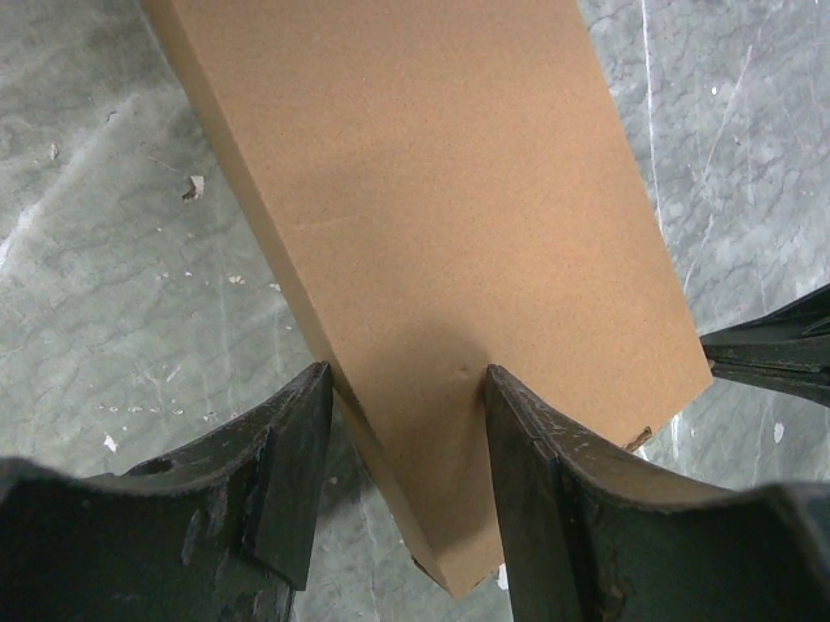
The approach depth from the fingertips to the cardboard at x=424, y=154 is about 4.8cm.
